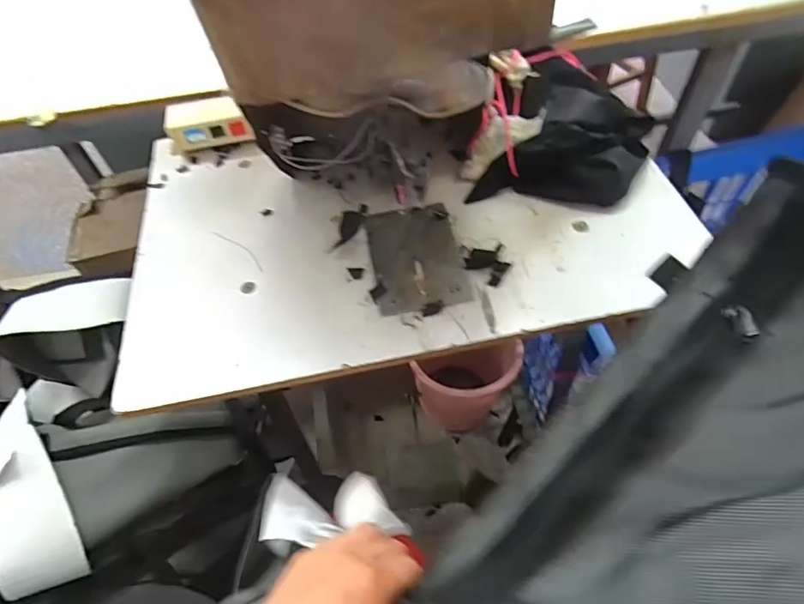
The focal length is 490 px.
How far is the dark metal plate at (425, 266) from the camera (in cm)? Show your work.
Edge pixels: (409, 208), (426, 315)
True size ≈ 11.4 cm
Apparent size = √((426 − 409)² + (315 − 208)²) = 108 px
Distance = focal length × true size ÷ apparent size = 490 × 11.4 ÷ 108 = 51.7 cm
